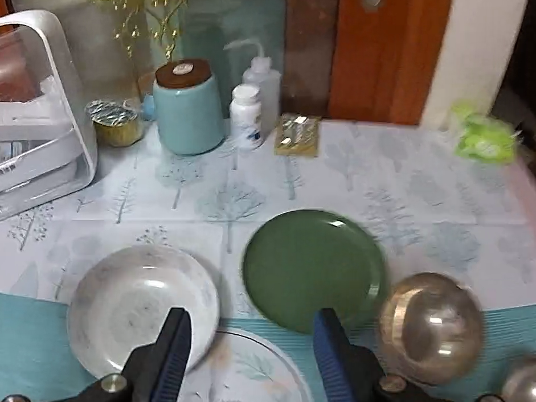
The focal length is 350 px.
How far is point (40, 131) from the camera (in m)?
0.42
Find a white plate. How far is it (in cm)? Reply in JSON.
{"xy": [122, 302], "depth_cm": 39.7}
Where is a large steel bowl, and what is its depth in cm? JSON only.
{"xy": [432, 323], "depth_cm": 33.0}
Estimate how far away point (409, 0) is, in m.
0.44
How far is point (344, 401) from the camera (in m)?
0.08
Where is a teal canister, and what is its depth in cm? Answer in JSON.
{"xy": [185, 89], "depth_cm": 47.5}
